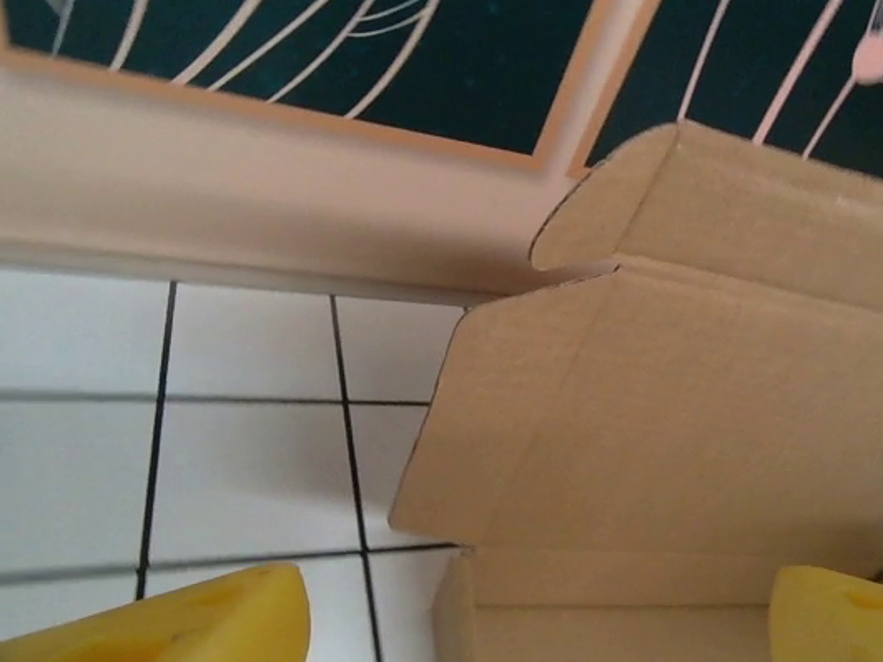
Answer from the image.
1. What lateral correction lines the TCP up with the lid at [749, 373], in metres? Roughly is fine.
From here, 0.08 m to the right.
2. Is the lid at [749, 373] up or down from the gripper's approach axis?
Move the gripper down.
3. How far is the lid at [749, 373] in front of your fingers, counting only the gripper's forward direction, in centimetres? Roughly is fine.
16 cm more.
